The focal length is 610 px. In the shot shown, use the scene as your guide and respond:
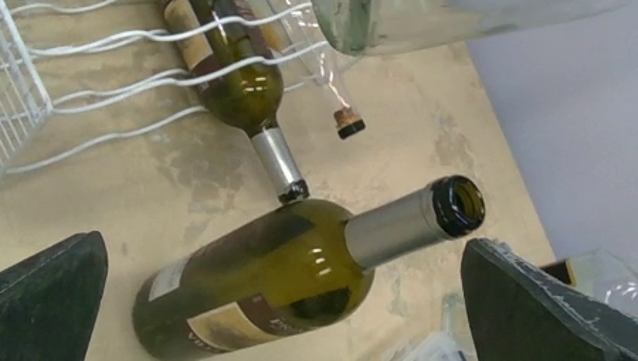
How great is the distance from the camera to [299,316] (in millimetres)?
340

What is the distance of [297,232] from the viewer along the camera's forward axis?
0.33 metres

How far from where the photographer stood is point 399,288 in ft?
2.17

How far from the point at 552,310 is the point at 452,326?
2.023 ft

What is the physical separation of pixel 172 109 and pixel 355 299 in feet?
0.95

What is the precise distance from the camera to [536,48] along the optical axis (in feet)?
3.03

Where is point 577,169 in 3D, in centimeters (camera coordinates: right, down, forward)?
(38.0, -1.8, 90.2)

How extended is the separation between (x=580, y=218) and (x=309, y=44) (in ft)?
1.73

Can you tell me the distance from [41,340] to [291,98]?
1.823ft

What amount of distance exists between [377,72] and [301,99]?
15.1 cm

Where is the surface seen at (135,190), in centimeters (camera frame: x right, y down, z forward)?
(-15.1, 0.8, 50.0)

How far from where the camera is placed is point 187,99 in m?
0.56

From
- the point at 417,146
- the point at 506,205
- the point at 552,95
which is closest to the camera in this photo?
the point at 417,146

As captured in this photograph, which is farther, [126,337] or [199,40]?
[199,40]

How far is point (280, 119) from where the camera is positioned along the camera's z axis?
24.92 inches

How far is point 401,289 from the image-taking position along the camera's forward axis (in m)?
0.66

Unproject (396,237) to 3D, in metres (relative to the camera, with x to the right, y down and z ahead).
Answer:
(0.037, 0.027, 0.297)

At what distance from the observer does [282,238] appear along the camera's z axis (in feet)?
1.10

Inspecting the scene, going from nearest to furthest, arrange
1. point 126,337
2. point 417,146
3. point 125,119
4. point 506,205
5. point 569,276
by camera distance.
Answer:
point 126,337
point 125,119
point 569,276
point 417,146
point 506,205

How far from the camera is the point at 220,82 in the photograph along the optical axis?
52.4 centimetres

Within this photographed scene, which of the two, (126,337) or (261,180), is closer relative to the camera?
(126,337)

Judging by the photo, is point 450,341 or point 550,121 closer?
point 450,341

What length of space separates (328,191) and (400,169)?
0.13 meters
